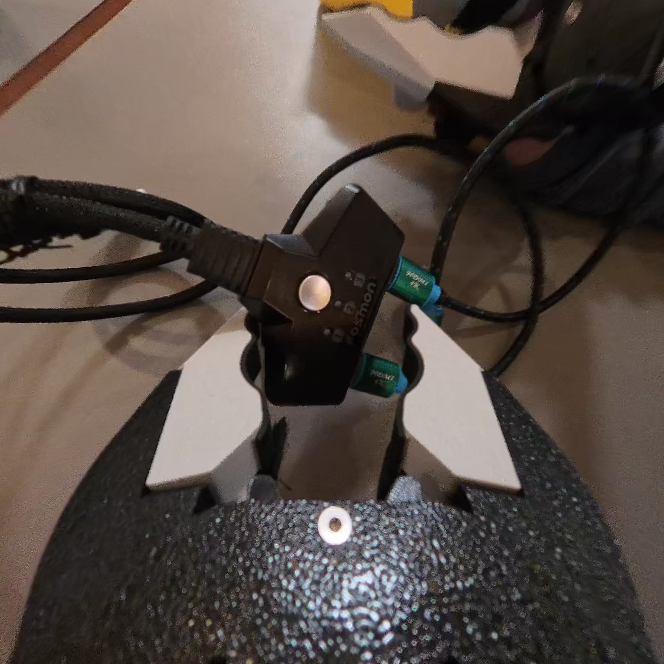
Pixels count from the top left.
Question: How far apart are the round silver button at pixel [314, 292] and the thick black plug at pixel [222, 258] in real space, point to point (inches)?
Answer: 1.4 inches

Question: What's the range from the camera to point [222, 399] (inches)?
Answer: 3.1 inches

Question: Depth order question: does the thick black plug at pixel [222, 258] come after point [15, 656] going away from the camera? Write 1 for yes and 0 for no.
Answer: 1

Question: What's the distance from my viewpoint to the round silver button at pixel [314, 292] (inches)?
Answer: 4.4 inches

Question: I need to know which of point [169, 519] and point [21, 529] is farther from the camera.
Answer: point [21, 529]

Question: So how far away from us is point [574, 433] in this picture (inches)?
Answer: 7.2 inches

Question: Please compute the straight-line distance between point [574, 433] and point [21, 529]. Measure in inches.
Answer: 12.6 inches

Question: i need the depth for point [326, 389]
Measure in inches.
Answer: 4.9 inches

